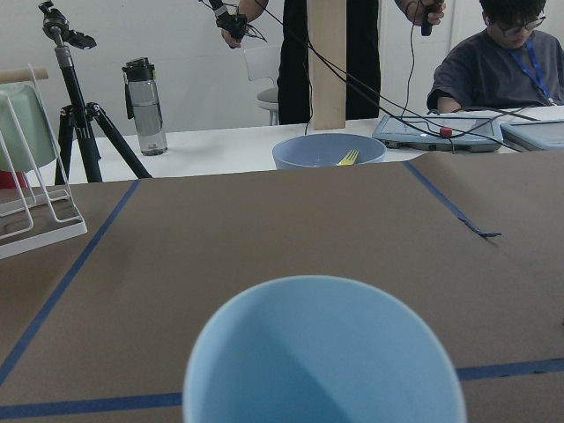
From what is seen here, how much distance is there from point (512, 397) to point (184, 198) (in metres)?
0.42

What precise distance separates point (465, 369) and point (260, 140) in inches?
36.31

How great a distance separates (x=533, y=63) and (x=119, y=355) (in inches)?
66.75

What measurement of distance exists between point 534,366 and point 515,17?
1484mm

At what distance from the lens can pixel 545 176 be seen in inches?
21.25

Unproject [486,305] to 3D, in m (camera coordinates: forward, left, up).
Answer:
(0.320, -0.160, -0.072)

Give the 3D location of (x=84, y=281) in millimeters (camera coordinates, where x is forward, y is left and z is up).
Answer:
(378, 183, -62)

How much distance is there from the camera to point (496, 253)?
384 millimetres

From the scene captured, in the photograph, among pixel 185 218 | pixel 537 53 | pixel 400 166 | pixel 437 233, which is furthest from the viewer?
pixel 537 53

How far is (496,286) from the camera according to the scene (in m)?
0.34

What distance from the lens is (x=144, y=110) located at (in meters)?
1.00

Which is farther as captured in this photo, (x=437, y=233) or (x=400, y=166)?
(x=400, y=166)

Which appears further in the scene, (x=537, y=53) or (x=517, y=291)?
(x=537, y=53)

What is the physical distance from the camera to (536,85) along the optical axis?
1462 millimetres

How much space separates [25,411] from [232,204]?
309mm

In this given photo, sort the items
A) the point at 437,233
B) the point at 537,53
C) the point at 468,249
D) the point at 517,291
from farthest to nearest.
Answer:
the point at 537,53 → the point at 437,233 → the point at 468,249 → the point at 517,291

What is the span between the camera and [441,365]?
0.14 meters

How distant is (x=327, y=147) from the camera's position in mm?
791

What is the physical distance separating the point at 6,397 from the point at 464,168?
1.865 feet

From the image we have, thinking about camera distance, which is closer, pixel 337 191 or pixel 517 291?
pixel 517 291

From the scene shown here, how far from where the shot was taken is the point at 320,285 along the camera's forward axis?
0.18m

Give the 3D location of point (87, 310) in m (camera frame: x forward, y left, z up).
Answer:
(0.339, 0.161, -0.080)

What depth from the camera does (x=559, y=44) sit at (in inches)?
59.73
